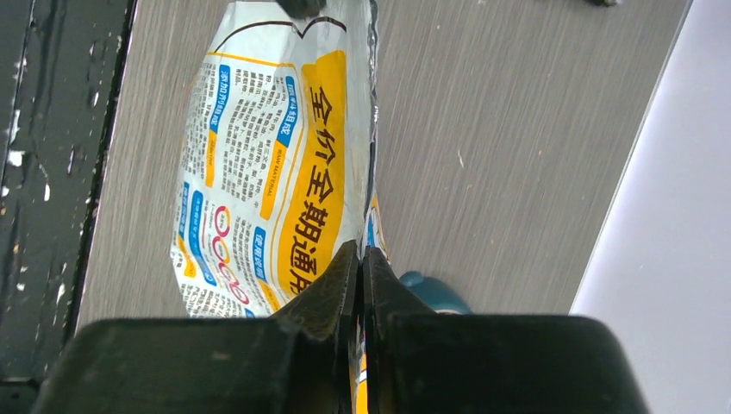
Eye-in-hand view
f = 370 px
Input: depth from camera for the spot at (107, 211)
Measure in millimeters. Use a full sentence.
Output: Measured from the camera, the spot at (107, 211) is 341 mm away.
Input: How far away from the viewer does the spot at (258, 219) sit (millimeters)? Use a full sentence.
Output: The distance between the lens and the spot at (258, 219) is 198 mm.
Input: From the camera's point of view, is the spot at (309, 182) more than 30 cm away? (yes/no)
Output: No.
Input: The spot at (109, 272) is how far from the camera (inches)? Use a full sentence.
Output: Seen from the camera, the spot at (109, 272) lies at a depth of 13.9 in.
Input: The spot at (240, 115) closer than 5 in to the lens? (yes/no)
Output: No.
